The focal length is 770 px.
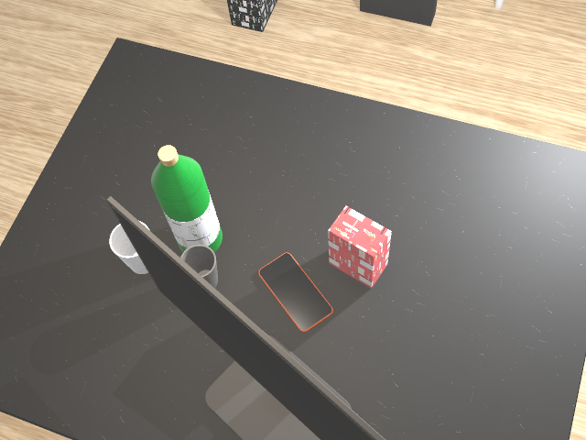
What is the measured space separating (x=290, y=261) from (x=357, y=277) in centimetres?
12.9

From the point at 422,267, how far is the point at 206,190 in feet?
1.408

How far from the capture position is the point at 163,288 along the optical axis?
128.0cm

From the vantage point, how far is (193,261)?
141.4cm

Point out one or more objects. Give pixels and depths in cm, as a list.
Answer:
- phone (296,292): 141.7 cm
- monitor (252,353): 108.6 cm
- cup (202,262): 142.9 cm
- bottle (186,200): 126.7 cm

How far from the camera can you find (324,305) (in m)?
1.402

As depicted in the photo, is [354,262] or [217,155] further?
[217,155]

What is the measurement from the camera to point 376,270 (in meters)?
1.378

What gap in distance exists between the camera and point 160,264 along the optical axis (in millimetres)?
1110

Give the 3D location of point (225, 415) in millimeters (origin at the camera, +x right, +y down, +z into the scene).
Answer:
(-116, 337, 1320)

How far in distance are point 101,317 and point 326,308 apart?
421mm

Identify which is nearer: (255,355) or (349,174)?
(255,355)

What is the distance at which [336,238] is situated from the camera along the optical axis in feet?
4.356

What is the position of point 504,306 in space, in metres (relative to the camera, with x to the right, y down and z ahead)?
(0.379, 0.155, 1.390)

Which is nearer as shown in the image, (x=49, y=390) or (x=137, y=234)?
(x=137, y=234)

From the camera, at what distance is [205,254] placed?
1402mm

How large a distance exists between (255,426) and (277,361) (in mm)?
374

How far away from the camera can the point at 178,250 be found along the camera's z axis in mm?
1479
